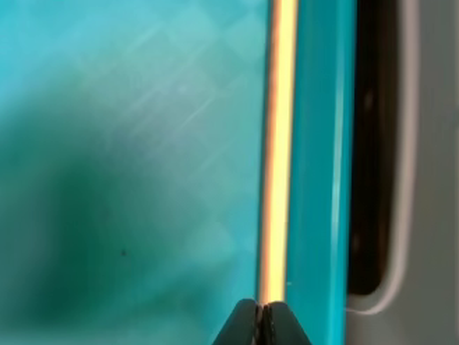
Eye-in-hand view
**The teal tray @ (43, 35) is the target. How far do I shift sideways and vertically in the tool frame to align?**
5.9 cm to the left and 5.1 cm up

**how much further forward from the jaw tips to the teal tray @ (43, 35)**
About 5.2 cm

